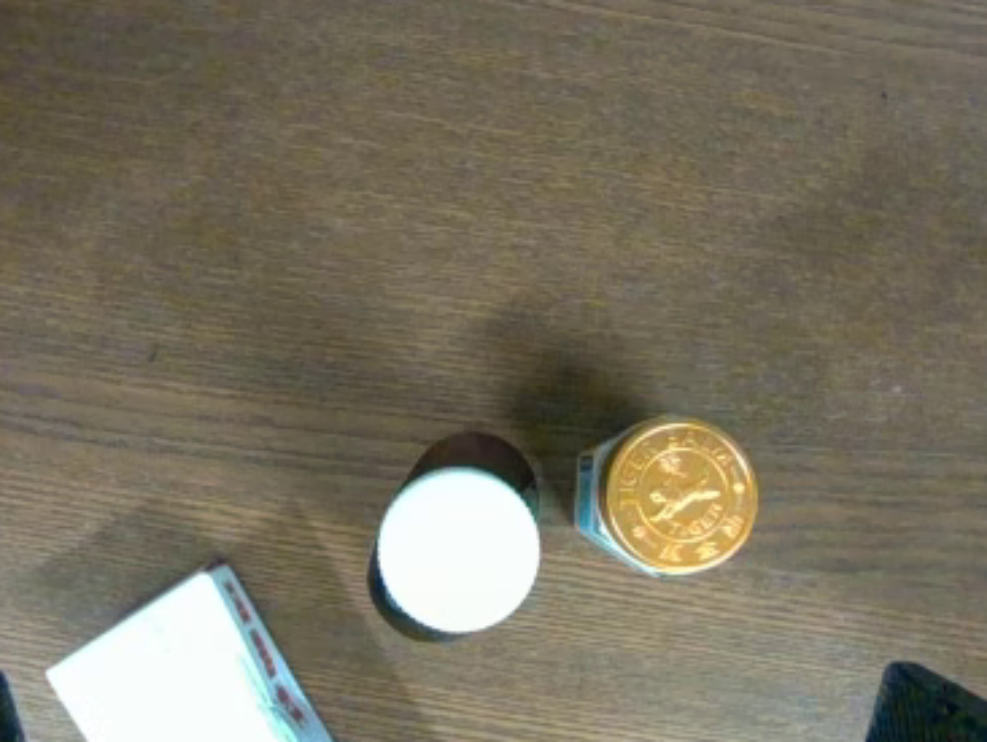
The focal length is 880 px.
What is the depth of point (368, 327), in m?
0.277
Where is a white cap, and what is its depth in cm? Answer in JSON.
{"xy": [459, 535], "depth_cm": 16.1}
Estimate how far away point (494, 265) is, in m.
0.280
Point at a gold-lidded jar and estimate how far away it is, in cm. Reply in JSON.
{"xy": [670, 497], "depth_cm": 22.0}
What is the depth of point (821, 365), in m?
0.277
